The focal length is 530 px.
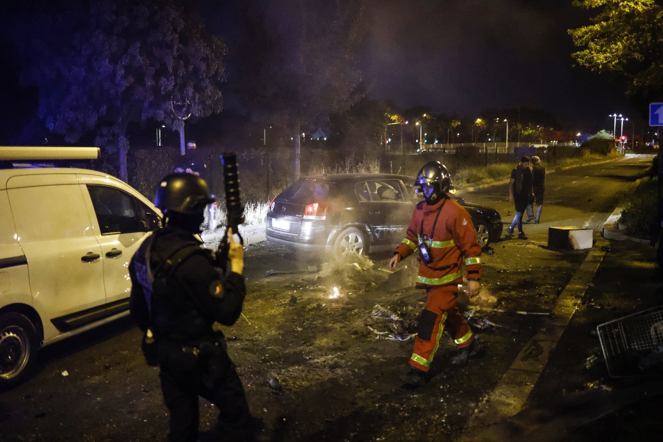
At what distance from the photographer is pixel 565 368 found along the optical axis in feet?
15.3

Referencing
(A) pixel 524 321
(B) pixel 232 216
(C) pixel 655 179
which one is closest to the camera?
(B) pixel 232 216

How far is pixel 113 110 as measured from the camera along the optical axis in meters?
13.0

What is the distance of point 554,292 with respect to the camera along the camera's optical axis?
7.21m

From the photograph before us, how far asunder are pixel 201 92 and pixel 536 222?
361 inches

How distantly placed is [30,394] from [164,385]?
8.00 ft

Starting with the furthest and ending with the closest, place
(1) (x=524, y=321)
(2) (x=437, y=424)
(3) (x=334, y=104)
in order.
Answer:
(3) (x=334, y=104) > (1) (x=524, y=321) > (2) (x=437, y=424)

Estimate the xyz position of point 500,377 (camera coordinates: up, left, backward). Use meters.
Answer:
(-1.34, -1.44, -4.56)

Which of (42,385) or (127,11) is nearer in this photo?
(42,385)

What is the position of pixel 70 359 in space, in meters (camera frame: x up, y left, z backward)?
(-1.31, 2.48, -5.05)

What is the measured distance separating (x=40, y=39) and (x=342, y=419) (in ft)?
39.6

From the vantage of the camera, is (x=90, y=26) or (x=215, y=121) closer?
(x=90, y=26)

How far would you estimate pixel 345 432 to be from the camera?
12.1 ft

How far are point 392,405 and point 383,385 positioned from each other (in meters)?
0.35

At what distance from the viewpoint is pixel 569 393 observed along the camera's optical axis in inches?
163

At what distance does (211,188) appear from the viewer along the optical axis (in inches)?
621

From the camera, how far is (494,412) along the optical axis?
391 cm

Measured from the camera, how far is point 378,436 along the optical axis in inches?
143

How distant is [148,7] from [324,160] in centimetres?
1462

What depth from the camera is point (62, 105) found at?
12336 mm

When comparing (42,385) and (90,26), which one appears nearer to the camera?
(42,385)

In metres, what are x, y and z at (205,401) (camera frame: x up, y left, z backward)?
(-1.40, 0.98, -4.15)

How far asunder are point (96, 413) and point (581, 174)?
36878mm
